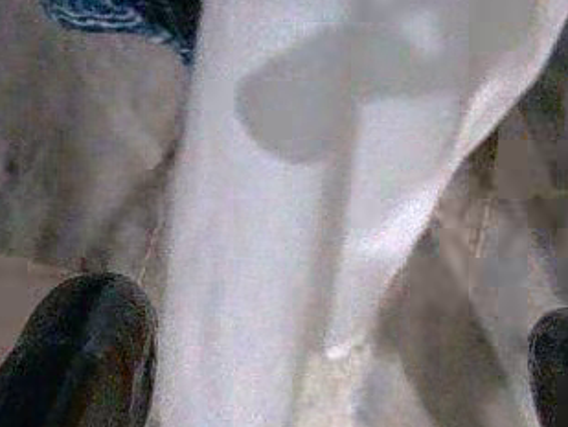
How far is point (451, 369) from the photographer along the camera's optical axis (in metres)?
0.662

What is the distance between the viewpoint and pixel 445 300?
2.243 feet

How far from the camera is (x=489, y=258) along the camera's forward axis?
27.48 inches

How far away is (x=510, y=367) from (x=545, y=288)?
8.4cm

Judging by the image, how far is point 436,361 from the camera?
2.180ft

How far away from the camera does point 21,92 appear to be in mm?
764

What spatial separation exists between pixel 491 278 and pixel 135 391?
0.641 metres

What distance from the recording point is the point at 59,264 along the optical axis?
0.704m

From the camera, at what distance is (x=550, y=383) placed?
95 mm

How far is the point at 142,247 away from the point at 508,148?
1.210ft

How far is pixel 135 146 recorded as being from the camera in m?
0.744

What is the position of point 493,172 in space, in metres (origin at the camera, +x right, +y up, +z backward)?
(0.204, 0.039, -0.727)

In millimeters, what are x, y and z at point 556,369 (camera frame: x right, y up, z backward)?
(35, -20, -92)

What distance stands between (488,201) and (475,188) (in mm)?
18

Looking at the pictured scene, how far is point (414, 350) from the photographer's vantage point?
26.27 inches

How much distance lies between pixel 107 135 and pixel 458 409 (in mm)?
427

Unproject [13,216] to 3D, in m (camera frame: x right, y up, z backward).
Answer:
(-0.260, -0.004, -0.720)
